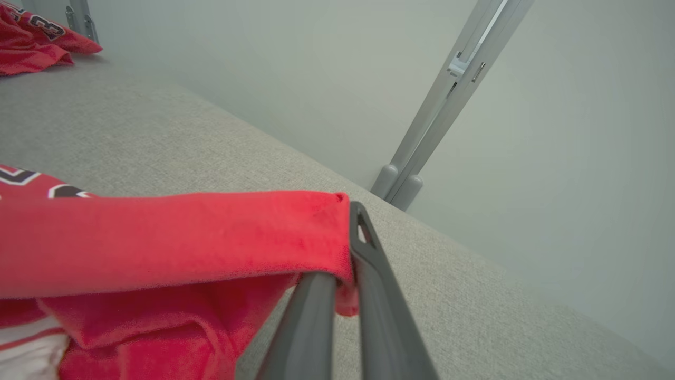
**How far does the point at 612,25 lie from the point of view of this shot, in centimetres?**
31.5

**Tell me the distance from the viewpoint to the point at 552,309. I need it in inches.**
10.5

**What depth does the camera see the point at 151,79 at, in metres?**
0.326

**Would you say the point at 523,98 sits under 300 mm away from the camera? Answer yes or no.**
no

